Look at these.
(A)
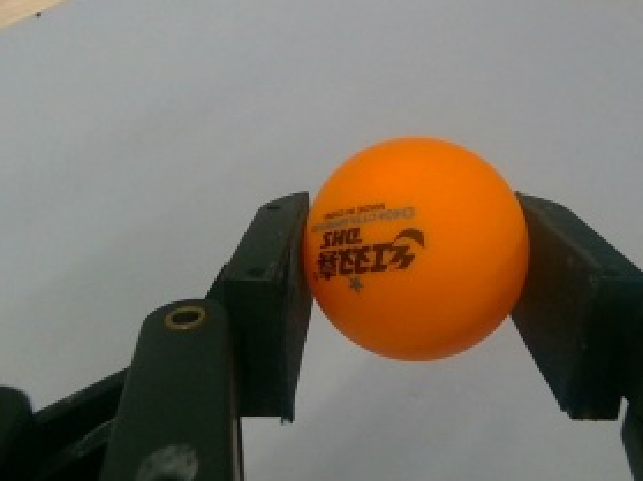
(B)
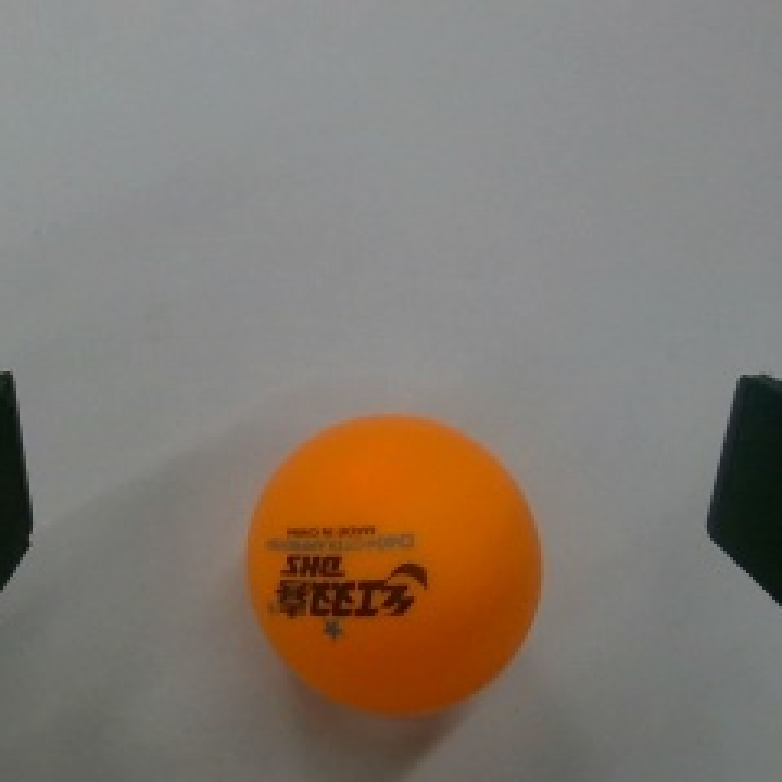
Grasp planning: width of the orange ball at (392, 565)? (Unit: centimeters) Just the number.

3.8

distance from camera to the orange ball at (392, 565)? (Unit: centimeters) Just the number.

8.1

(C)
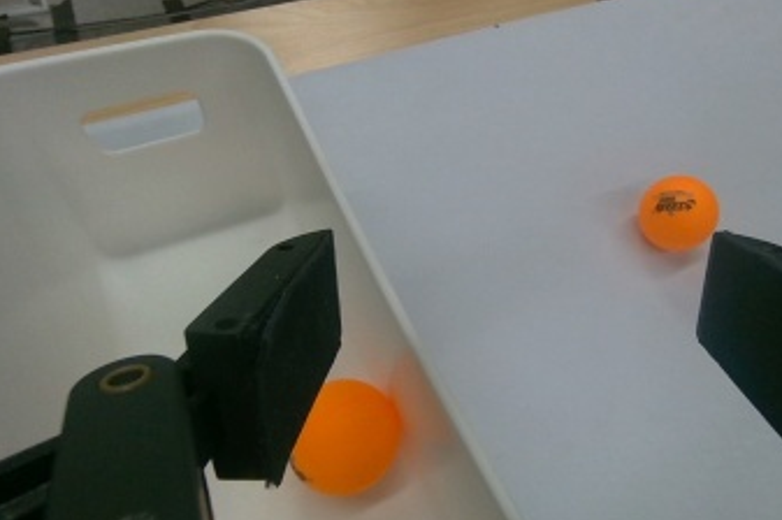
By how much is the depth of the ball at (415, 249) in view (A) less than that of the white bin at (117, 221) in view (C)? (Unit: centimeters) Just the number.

13.8

